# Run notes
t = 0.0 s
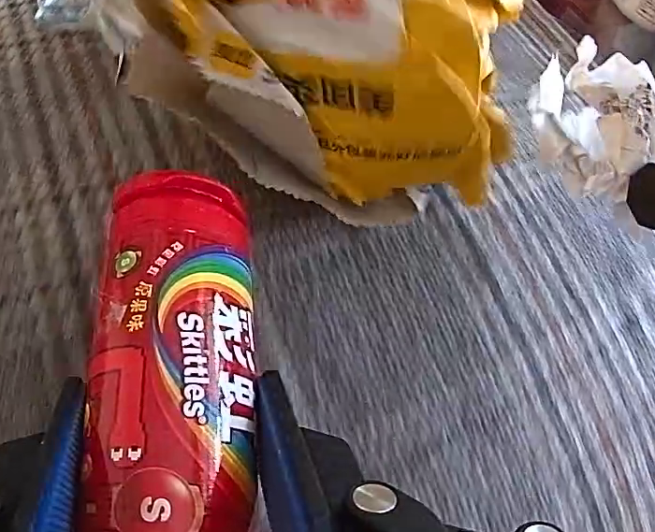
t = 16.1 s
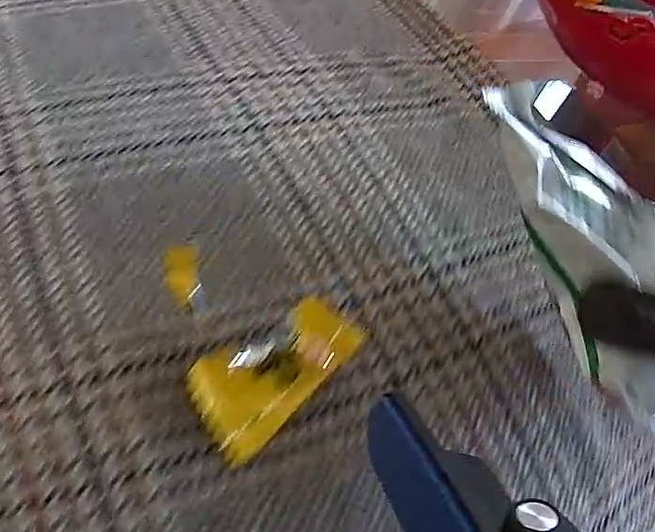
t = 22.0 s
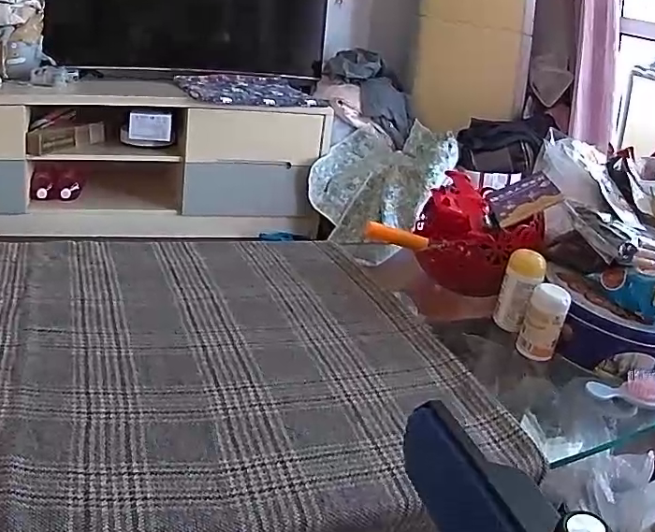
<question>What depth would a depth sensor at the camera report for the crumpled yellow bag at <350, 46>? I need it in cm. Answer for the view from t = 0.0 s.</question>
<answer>12.2</answer>
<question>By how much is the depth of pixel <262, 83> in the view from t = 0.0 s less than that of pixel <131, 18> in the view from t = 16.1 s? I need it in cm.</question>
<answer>9.3</answer>
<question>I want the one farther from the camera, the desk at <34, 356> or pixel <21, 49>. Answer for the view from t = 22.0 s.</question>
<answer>pixel <21, 49></answer>
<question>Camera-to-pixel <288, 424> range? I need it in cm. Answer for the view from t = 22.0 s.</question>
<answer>49.4</answer>
